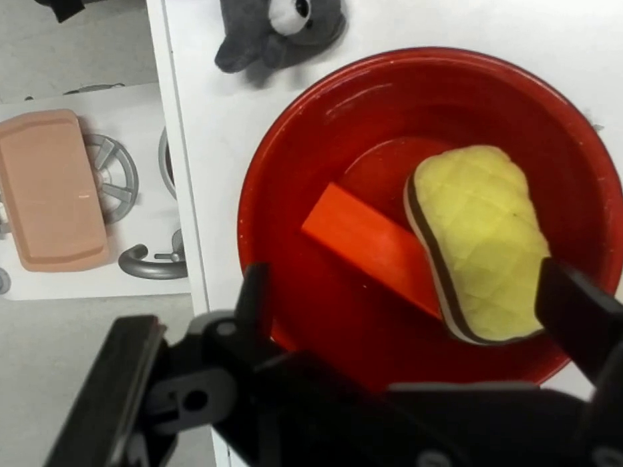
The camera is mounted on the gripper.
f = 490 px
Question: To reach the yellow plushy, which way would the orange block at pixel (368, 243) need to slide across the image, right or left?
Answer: Right.

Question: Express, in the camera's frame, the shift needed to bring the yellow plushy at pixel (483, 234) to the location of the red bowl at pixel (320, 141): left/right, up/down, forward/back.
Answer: Left by 6.7 cm, up by 4.5 cm, forward by 3.5 cm.

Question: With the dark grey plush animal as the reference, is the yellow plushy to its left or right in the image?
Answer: Right.

